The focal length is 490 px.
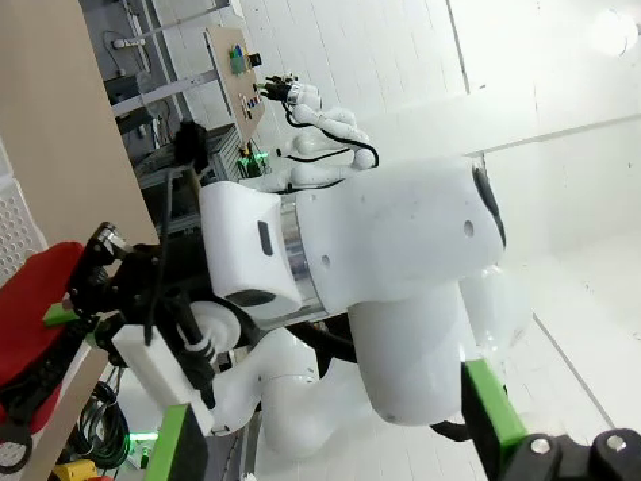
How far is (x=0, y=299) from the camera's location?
351 millimetres

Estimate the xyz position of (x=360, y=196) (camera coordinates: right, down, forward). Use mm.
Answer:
(23, -25, 275)

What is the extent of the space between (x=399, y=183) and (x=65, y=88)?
25.30 inches

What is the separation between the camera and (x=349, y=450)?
9.670ft

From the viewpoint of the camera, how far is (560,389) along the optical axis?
274.5cm

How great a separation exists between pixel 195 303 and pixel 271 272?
5.4 cm

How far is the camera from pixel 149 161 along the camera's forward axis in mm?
2561

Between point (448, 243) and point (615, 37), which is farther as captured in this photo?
point (615, 37)

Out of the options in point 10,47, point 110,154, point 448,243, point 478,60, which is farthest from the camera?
point 478,60

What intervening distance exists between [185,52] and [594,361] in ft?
12.150

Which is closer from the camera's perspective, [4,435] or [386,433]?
[4,435]

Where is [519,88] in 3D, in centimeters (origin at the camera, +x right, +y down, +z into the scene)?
(160.9, -122.8, 360.9)

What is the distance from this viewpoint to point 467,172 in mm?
260

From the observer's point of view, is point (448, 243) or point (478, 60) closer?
point (448, 243)

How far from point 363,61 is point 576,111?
1.840 m

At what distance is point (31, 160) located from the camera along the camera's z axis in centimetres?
56.1

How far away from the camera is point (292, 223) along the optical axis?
28.8 centimetres

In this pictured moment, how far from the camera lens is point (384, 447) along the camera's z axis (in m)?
2.882

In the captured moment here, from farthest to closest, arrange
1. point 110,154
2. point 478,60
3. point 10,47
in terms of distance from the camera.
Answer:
point 478,60
point 110,154
point 10,47

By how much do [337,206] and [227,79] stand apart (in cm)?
216.5

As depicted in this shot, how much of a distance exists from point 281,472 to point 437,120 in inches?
112.24

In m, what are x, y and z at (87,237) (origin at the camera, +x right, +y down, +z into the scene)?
(-0.342, -0.006, 0.664)

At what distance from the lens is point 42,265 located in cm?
38.4
